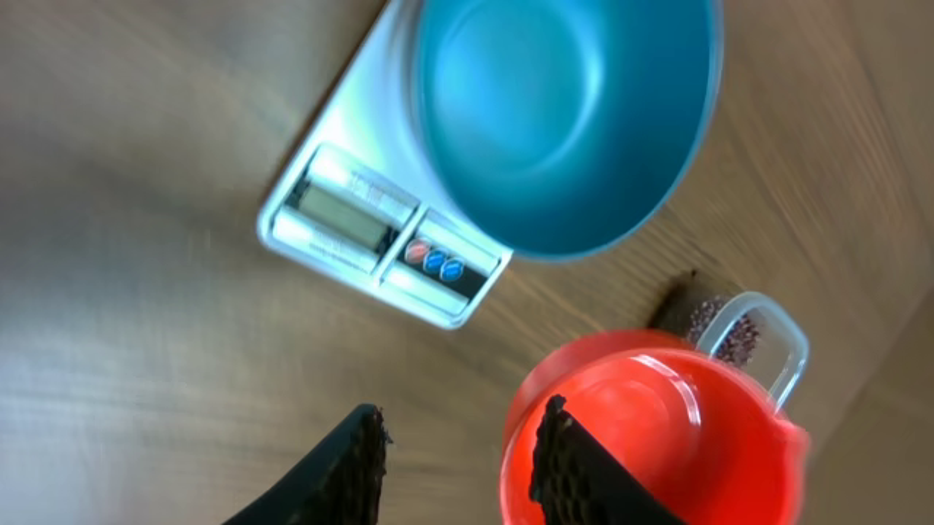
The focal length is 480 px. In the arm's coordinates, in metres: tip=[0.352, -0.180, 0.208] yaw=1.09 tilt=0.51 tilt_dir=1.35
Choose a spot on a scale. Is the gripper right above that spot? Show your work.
Scale: at (361, 218)
Where the gripper would land: (297, 222)
Error right in the image ≈ 0.034 m
Error up in the image ≈ -0.001 m
Image right, in the arm's axes = (cos(yaw), sin(yaw)) = (cos(1.09), sin(1.09)) = (0.462, 0.887)
Image up, in the arm's axes = (-sin(yaw), cos(yaw)) = (-0.887, 0.462)
Move = error right × image right + error up × image up = 0.034 × (0.462, 0.887) + (-0.001) × (-0.887, 0.462) = (0.017, 0.030) m
New position = tip + move = (0.352, -0.180) + (0.017, 0.030) = (0.369, -0.150) m
Distance to move = √(0.017² + 0.030²) = 0.034 m
Lined up (within 0.02 m)? 0.034 ≥ 0.02, so no
